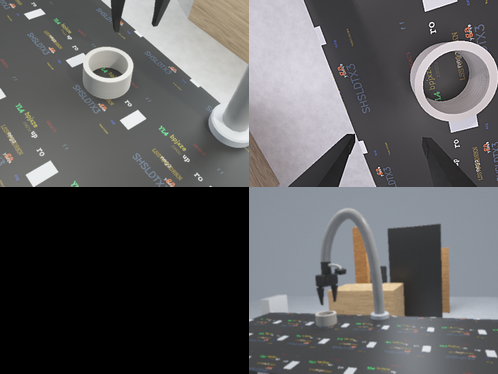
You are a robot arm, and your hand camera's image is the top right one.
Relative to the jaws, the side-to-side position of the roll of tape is 11.3 centimeters right.
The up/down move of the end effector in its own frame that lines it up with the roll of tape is 4.5 centimeters up.
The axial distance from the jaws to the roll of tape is 5.1 centimeters.
